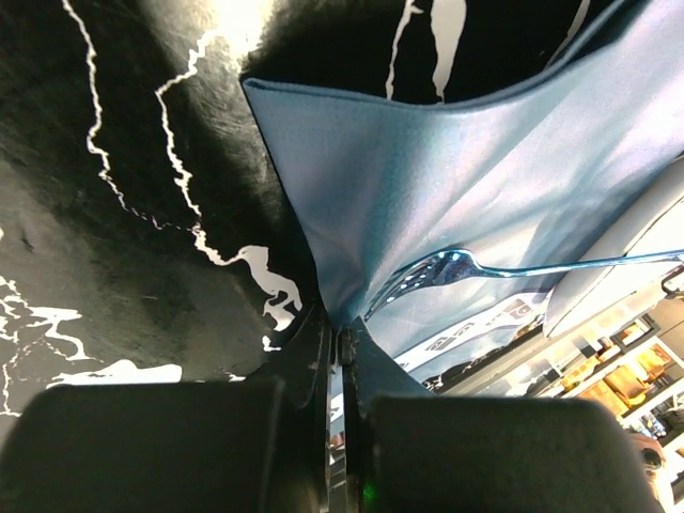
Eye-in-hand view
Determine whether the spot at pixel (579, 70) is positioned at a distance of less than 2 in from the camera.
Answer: no
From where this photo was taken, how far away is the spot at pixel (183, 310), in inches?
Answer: Looks like 4.5 in.
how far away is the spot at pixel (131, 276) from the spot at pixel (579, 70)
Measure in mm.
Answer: Roughly 123 mm.
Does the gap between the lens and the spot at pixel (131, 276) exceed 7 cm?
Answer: yes
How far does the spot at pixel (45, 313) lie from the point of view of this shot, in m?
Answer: Roughly 0.091 m from the viewpoint.
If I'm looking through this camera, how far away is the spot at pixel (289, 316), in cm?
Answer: 14.8 cm.
